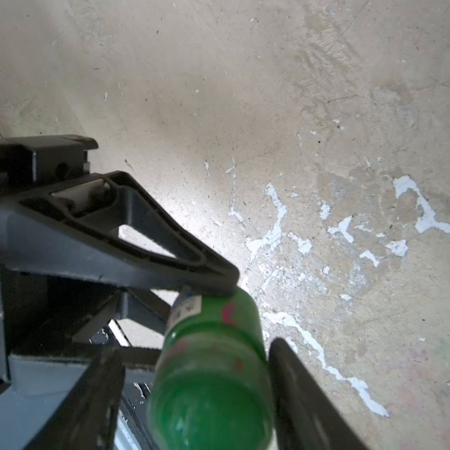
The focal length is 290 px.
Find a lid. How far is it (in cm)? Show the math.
Pixel: (211, 403)
Edges: (154, 382), (270, 382)
Size in pixels = 270 − 154 = 116 px
Actual size ≈ 3.1 cm
Depth = focal length × actual size / size in pixels = 290 × 3.1 / 116 = 7.8 cm
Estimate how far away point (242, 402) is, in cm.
7.3
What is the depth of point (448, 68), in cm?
22.5
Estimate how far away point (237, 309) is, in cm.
9.6
